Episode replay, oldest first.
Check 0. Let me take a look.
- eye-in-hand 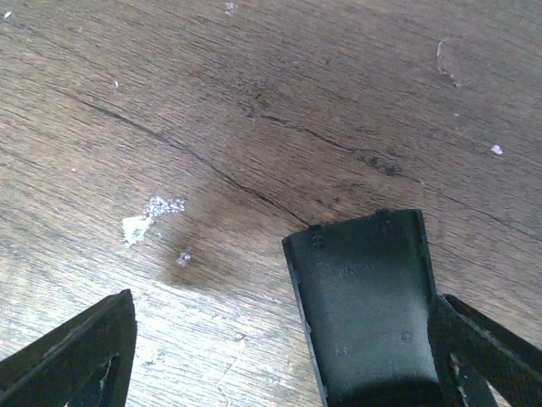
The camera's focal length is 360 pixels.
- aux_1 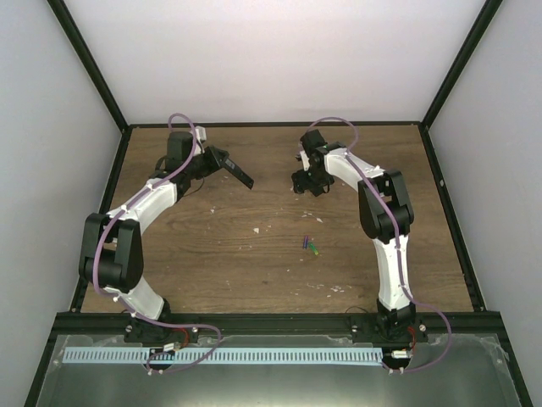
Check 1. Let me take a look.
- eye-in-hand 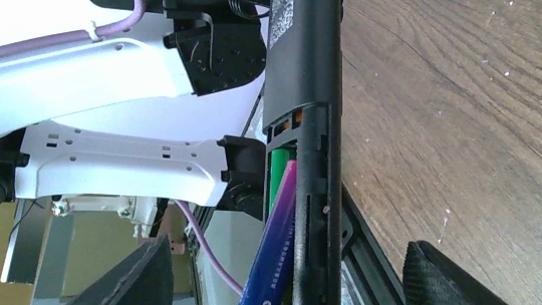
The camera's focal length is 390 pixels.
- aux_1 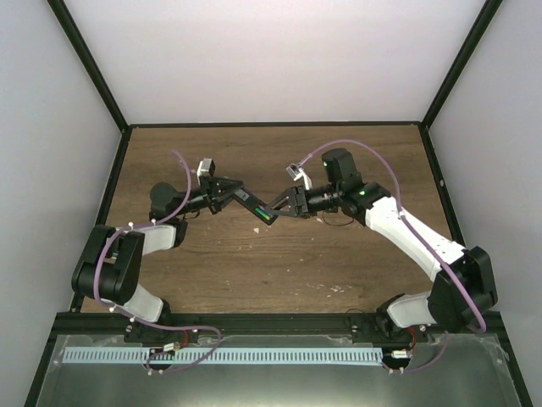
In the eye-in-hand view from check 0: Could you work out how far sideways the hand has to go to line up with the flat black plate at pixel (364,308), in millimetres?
right: 19
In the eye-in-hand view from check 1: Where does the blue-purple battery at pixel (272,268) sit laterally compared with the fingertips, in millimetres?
left: 8
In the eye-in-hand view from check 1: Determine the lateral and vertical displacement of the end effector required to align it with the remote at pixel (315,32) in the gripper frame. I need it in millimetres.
right: 3 and up: 48
